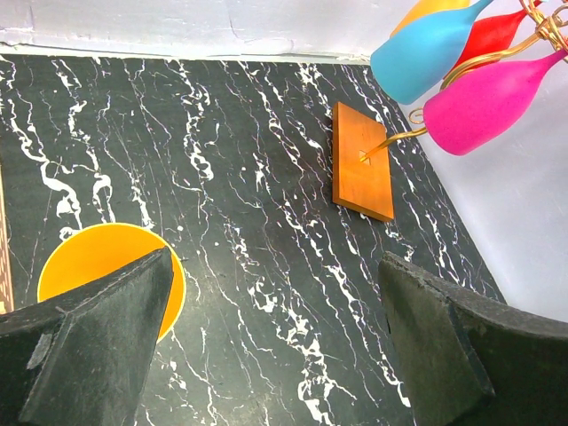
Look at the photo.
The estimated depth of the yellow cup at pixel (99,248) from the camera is 24.0 centimeters.
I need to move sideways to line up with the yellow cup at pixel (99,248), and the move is 12.2 centimeters left.
